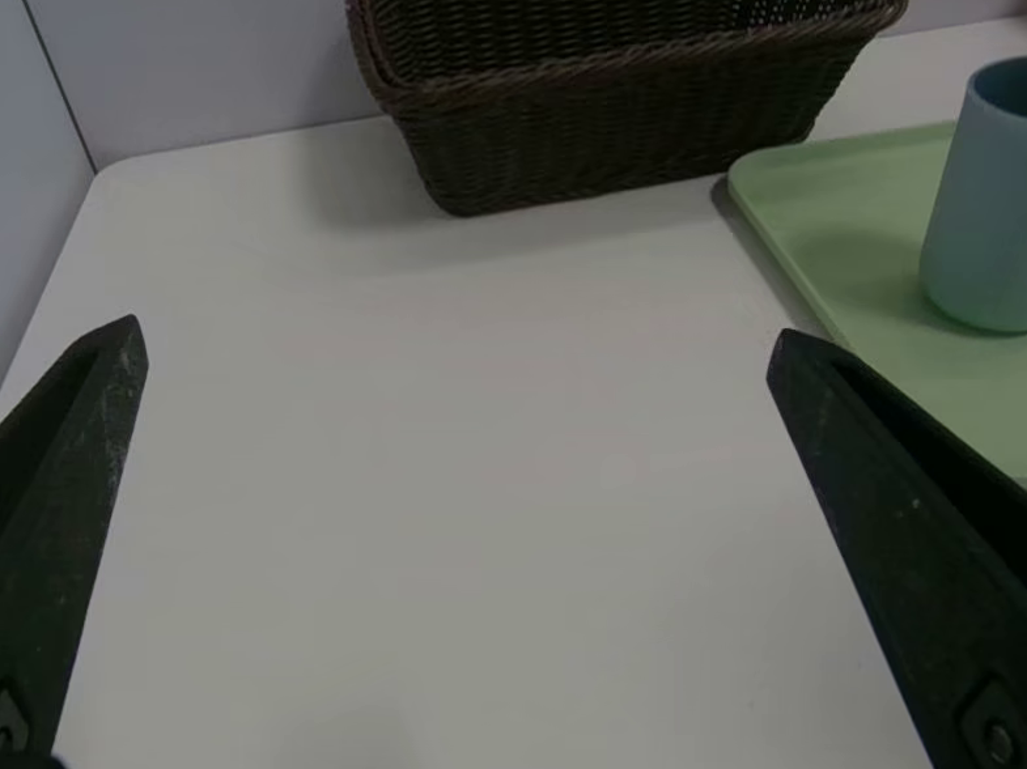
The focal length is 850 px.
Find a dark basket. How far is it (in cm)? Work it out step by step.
Pixel: (586, 63)
Edges: (378, 102), (905, 8)
Span in the image = sqrt((905 - 378)**2 + (102 - 8)**2) = 535 px
Actual span ~ 27.4 cm
Depth = focal length * actual span / span in the image = 850 * 27.4 / 535 = 43.5 cm
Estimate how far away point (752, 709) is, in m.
0.273
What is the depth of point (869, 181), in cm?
48.5
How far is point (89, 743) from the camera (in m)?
0.298
